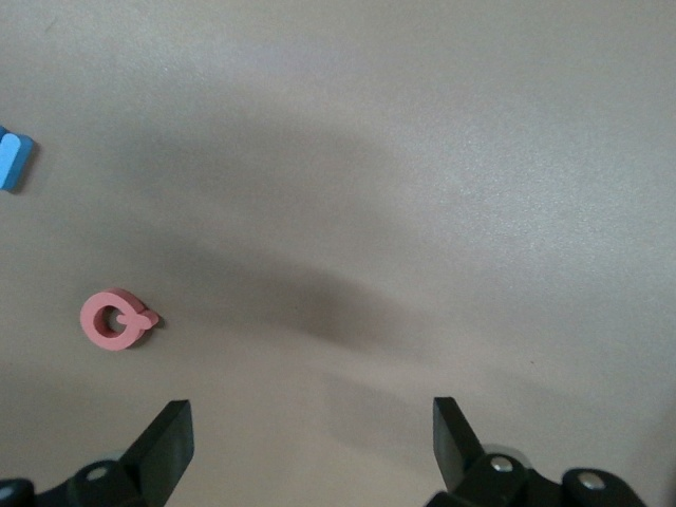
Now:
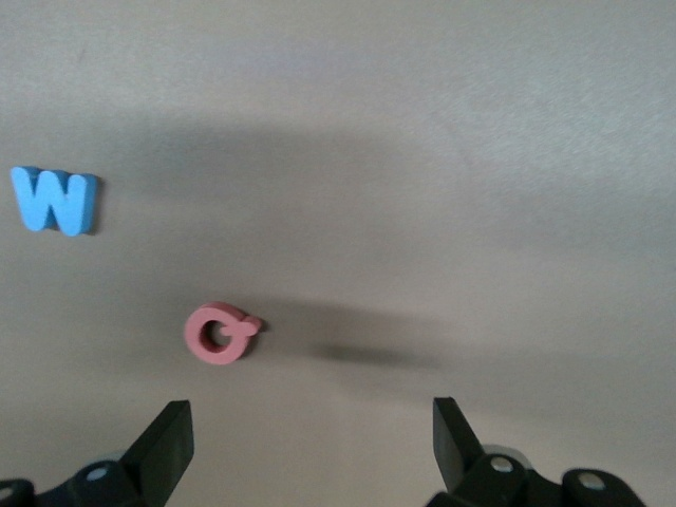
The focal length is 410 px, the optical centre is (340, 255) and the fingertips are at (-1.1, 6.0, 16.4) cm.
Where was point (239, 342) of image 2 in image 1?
[132, 333]
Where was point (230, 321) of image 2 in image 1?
[129, 311]
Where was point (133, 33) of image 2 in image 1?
[108, 21]
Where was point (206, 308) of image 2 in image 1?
[108, 293]
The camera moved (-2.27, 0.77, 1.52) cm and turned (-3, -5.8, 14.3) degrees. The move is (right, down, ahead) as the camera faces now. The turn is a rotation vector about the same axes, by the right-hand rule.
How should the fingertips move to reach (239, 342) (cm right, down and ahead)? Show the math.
Match in image 1: (132, 333)
Lens distortion: small
Without the rotation = (132, 333) rotated by (3, 5.8, -14.3) degrees = (205, 350)
Disparity in x = 205 − 239 = -34 px
Pixels from centre = 205 − 340 = -135 px
Depth = (focal length × move right − pixels from centre × move ahead) ÷ disparity = (410 × (-2.27) − (-135) × 1.52) ÷ (-34) = (-930.7 − (-205.2)) ÷ (-34) = -725.5 ÷ (-34) = 21.3 cm
Right of the camera = (x − centre x) × depth ÷ focal length = (239 − 340) × 21.3 ÷ 410 = -5.2 cm
Down from the camera = (y − centre y) × depth ÷ focal length = (342 − 255) × 21.3 ÷ 410 = 4.5 cm
Offset = (right, down, depth) − fingertips = (-5.2, 4.5, 21.3) − (-1.1, 6.0, 16.4) = (-4.1, -1.5, 4.9) cm
Would closing now pinch that exact spot? no
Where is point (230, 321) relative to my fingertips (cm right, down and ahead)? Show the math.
Match in image 1: (129, 311)
Lens distortion: small
Without the rotation = (129, 311) rotated by (3, 5.8, -14.3) degrees = (197, 330)
Disparity in x = 197 − 230 = -33 px
Pixels from centre = 197 − 340 = -143 px
Depth = (focal length × move right − pixels from centre × move ahead) ÷ disparity = (410 × (-2.27) − (-143) × 1.52) ÷ (-33) = (-930.7 − (-217.36)) ÷ (-33) = -713.34 ÷ (-33) = 21.6 cm
Right of the camera = (x − centre x) × depth ÷ focal length = (230 − 340) × 21.6 ÷ 410 = -5.8 cm
Down from the camera = (y − centre y) × depth ÷ focal length = (321 − 255) × 21.6 ÷ 410 = 3.5 cm
Offset = (right, down, depth) − fingertips = (-5.8, 3.5, 21.6) − (-1.1, 6.0, 16.4) = (-4.7, -2.5, 5.2) cm
Would closing now pinch that exact spot? no
